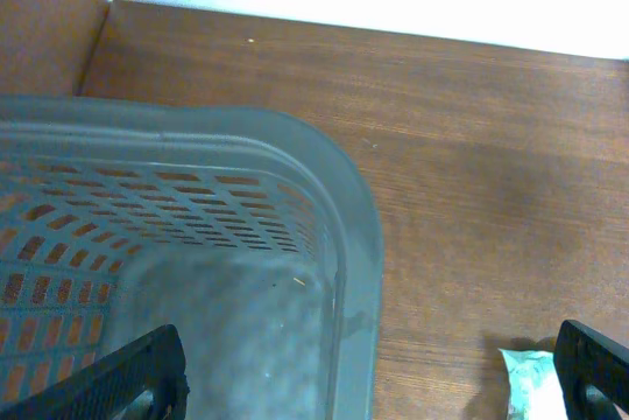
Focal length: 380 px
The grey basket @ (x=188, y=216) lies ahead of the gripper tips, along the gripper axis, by 0.201 metres.
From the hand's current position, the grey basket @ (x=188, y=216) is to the left.
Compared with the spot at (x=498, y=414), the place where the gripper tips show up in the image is higher.
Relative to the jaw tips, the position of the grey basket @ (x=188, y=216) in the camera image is higher.
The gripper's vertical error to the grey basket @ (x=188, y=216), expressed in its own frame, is 0.066 metres down.
